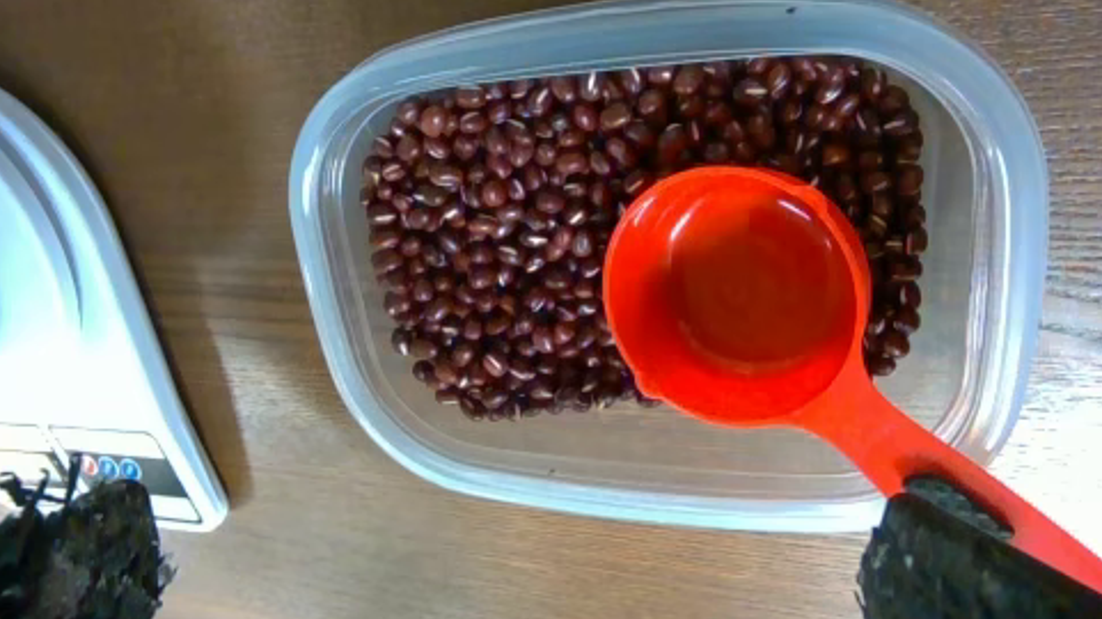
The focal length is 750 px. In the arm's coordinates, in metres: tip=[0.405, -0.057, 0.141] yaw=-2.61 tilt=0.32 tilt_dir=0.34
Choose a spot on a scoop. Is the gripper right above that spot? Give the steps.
Scoop: pixel (736, 278)
Spot straight below the gripper: (650, 260)
Gap right in the picture ≈ 0.021 m
Gap up in the picture ≈ -0.004 m
Picture right, in the arm's axes = (cos(yaw), sin(yaw)) = (cos(-2.61), sin(-2.61)) = (-0.862, -0.507)
Picture up, in the arm's axes = (-sin(yaw), cos(yaw)) = (0.507, -0.862)
Move = gap right × picture right + gap up × picture up = 0.021 × (-0.862, -0.507) + (-0.004) × (0.507, -0.862) = (-0.020, -0.007) m
Target = tip + move = (0.405, -0.057) + (-0.020, -0.007) = (0.385, -0.064) m
Length of the move = √((-0.020)² + (-0.007)²) = 0.021 m
Lined up (within 0.02 m)? 0.021 ≥ 0.02, so no
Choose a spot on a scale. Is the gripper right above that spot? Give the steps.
Scale: pixel (67, 395)
Spot straight below the gripper: (650, 260)
Gap right in the picture ≈ -0.255 m
Gap up in the picture ≈ -0.111 m
Picture right, in the arm's axes = (cos(yaw), sin(yaw)) = (cos(-2.61), sin(-2.61)) = (-0.862, -0.507)
Picture up, in the arm's axes = (-sin(yaw), cos(yaw)) = (0.507, -0.862)
Move = gap right × picture right + gap up × picture up = -0.255 × (-0.862, -0.507) + (-0.111) × (0.507, -0.862) = (0.164, 0.225) m
Target = tip + move = (0.405, -0.057) + (0.164, 0.225) = (0.569, 0.168) m
Length of the move = √(0.164² + 0.225²) = 0.278 m
Lined up (within 0.02 m)? 0.278 ≥ 0.02, so no
